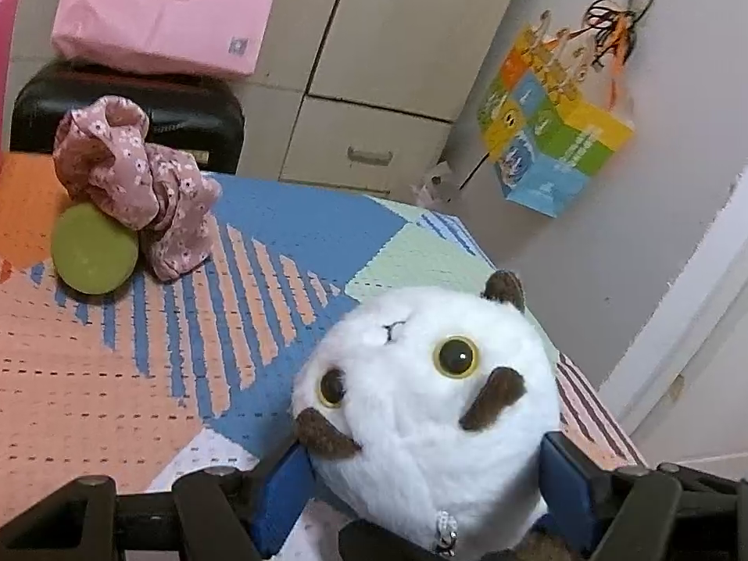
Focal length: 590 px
The white plush at (x=416, y=465) has a width of 0.062 m.
From the viewpoint of this photo, the white plush at (x=416, y=465) is 0.133 m away.
